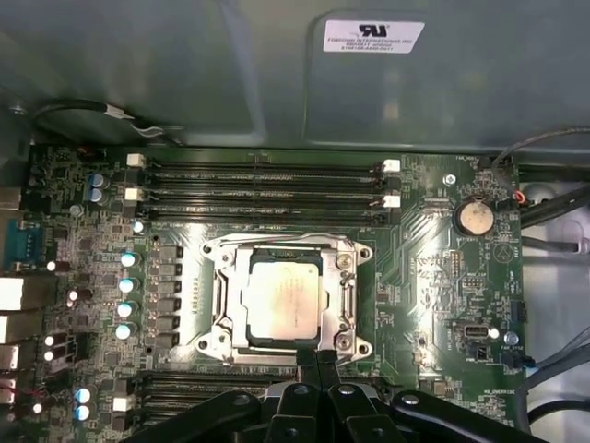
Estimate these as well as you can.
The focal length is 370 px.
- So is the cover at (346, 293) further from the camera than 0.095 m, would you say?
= yes
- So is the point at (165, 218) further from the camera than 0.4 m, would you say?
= no
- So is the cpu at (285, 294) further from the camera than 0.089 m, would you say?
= yes
